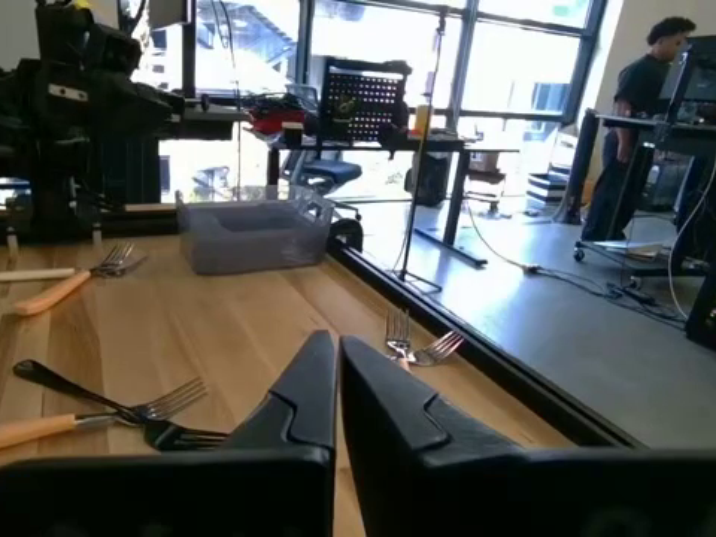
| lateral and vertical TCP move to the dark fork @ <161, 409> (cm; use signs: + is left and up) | (12, -17) |
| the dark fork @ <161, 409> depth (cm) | 36 |
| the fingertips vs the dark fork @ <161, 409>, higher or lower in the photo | higher |
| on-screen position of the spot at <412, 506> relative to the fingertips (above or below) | below |
